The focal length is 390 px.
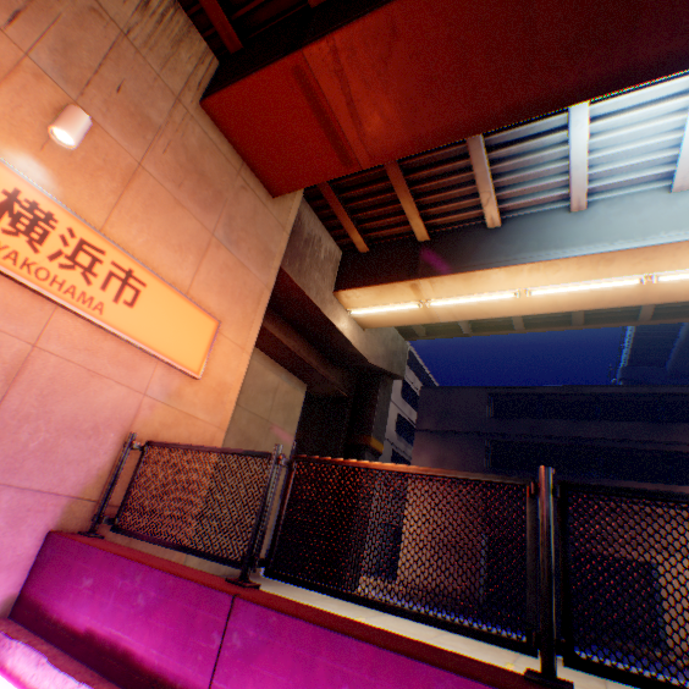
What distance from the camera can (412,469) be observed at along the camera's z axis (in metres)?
3.47

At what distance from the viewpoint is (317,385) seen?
14.0m

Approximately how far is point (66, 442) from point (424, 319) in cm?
908

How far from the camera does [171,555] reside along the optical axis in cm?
580

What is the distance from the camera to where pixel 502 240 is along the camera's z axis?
9276 mm

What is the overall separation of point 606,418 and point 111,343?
951 inches

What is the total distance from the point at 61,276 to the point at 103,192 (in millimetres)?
1374

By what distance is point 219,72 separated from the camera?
722cm

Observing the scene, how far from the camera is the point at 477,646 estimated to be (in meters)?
7.68

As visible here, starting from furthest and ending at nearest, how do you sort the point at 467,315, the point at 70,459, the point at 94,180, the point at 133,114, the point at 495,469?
the point at 495,469, the point at 467,315, the point at 133,114, the point at 94,180, the point at 70,459

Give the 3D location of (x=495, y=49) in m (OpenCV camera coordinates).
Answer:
(2.01, -3.90, 5.33)

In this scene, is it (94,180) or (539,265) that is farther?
(539,265)

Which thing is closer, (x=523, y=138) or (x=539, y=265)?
(x=523, y=138)

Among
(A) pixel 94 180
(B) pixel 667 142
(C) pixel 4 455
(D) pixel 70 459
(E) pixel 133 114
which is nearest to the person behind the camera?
(C) pixel 4 455

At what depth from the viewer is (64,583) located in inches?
156

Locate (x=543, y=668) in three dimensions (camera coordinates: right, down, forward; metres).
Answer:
(1.21, 1.98, 2.29)

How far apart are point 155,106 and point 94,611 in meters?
6.66

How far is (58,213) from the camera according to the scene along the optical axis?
4.77 m

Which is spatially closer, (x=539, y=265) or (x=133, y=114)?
(x=133, y=114)

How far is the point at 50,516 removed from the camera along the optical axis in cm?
451

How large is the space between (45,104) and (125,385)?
3522 mm

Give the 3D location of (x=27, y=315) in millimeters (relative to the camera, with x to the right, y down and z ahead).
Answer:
(-3594, -318, 4492)

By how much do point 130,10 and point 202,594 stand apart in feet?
25.1
